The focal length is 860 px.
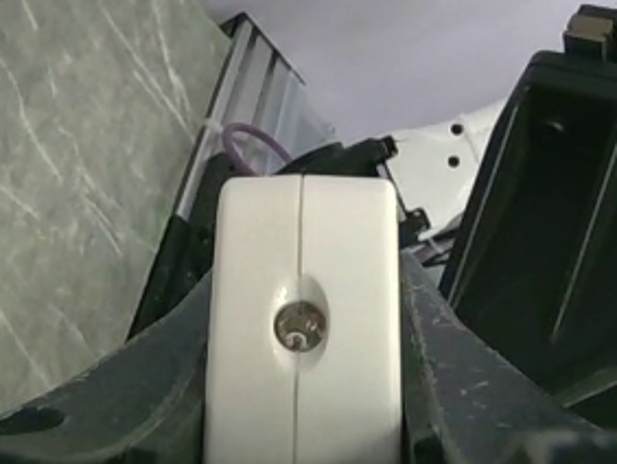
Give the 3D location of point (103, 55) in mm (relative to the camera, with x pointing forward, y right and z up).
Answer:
(582, -138, 120)

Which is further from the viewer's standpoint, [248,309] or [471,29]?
[471,29]

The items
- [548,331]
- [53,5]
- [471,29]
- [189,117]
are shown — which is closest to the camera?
[548,331]

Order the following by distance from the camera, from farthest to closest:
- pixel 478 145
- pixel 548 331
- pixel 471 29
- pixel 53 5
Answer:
pixel 471 29 > pixel 53 5 > pixel 478 145 > pixel 548 331

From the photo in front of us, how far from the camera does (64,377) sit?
0.449 meters

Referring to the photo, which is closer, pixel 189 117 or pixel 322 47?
pixel 189 117

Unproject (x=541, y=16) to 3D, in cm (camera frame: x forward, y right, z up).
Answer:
(74.3, 20.9, 19.3)

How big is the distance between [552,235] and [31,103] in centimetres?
40.1

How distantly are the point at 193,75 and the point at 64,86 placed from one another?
150 millimetres

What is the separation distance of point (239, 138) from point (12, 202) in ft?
0.817

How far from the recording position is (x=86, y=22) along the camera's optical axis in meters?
0.580

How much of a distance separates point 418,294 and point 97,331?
389 mm

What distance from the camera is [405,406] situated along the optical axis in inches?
3.34

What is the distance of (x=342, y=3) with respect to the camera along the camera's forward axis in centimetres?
75.6

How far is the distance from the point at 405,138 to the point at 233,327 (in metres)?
0.410

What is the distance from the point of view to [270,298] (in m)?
0.088

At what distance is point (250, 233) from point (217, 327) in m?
0.010

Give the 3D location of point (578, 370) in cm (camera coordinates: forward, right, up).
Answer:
(15.6, 5.0, -2.5)

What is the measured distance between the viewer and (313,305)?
87mm

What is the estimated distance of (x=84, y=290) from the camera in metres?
0.484

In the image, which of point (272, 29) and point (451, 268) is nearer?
point (451, 268)

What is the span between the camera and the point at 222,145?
65.8 cm

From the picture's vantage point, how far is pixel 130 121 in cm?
57.7
